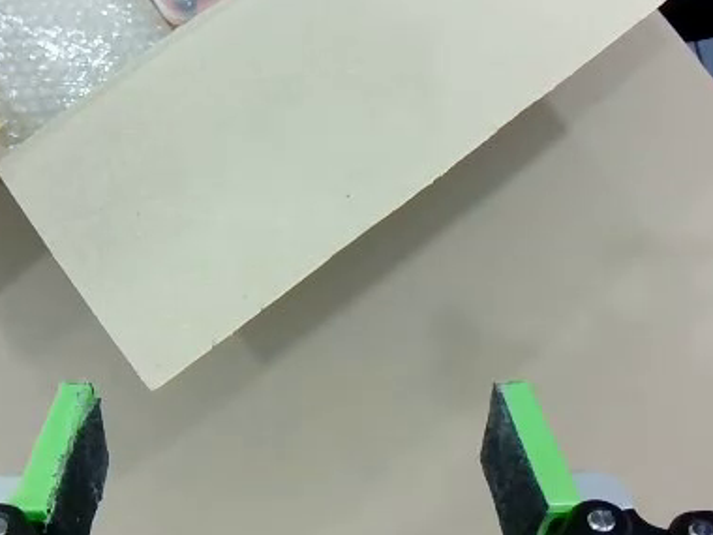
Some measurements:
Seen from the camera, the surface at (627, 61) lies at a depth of 424 millimeters.
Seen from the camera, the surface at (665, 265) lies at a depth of 415 millimeters.
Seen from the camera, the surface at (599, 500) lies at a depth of 102 millimeters.
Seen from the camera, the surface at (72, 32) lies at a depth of 383 millimeters.
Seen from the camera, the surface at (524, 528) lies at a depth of 113 millimeters.
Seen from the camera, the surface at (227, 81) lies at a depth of 303 millimeters.
